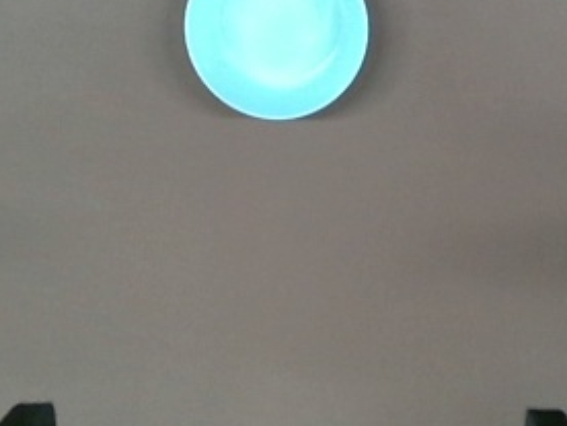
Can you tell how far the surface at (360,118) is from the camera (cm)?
57.0 centimetres
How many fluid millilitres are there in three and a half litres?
3500 millilitres
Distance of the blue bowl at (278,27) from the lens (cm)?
55.3 centimetres
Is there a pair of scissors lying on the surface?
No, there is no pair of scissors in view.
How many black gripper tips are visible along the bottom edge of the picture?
Two
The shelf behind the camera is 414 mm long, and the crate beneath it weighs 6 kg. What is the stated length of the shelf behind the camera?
414 mm
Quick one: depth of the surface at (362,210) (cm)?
59.2 centimetres
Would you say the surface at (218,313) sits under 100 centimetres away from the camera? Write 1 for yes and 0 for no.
1
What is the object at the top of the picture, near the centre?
It is a round, light blue dish that resembles a bowl.
